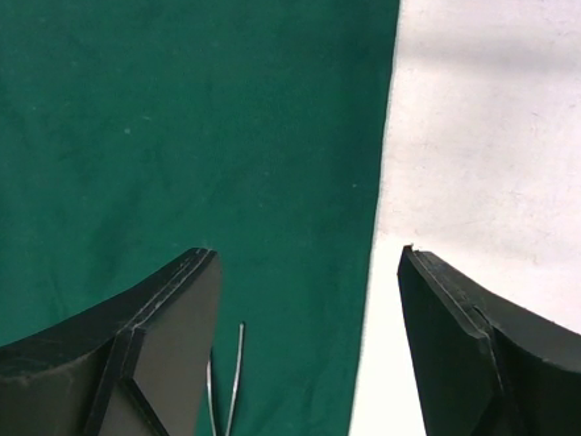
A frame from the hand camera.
The distance between the lens and the spot at x=532, y=107 is 22.8 cm.
The range from the camera to the spot at x=149, y=356 is 10.0 cm.
The extra depth of the spot at x=277, y=427 over the spot at x=411, y=277 is 21.2 cm.
The spot at x=63, y=387 has a depth from the camera of 6.6 cm.
The spot at x=377, y=361 has a depth from the camera of 31.1 cm.
